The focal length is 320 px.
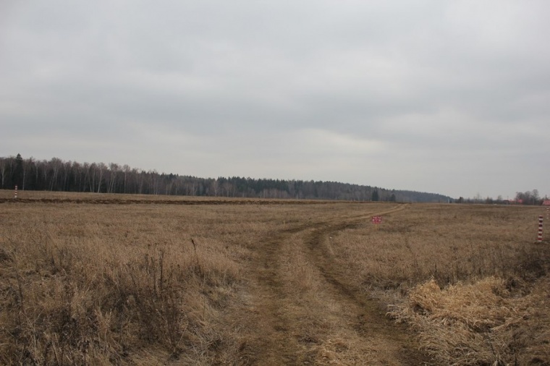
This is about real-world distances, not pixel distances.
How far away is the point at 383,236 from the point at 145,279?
653 inches

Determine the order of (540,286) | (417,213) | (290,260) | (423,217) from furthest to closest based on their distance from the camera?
(417,213)
(423,217)
(290,260)
(540,286)

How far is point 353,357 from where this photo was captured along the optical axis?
5.30 meters

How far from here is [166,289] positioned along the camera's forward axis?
6.82 m

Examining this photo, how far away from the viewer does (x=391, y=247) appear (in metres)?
16.1

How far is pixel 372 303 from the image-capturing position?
8.31m

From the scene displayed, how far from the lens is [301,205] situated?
59250mm

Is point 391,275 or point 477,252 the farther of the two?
point 477,252

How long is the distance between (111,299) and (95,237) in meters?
6.55

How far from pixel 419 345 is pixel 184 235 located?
1363 centimetres

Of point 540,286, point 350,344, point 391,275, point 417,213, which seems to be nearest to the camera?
point 350,344

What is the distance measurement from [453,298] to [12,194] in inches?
2070

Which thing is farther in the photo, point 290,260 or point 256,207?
point 256,207

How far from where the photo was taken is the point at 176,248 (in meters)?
11.6

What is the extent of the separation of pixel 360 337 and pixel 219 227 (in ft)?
54.8

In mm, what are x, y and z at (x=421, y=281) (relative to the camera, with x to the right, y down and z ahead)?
(4303, 2900, 9484)

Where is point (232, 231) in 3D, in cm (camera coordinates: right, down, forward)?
(-266, 307, 2033)

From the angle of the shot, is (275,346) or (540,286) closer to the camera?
(275,346)

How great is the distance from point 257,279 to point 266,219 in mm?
18345

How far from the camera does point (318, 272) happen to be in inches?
452

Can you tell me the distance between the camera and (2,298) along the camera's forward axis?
6.31 metres

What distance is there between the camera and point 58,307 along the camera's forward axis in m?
5.78

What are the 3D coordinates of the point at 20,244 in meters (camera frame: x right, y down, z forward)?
(-7.79, 1.87, 9.90)
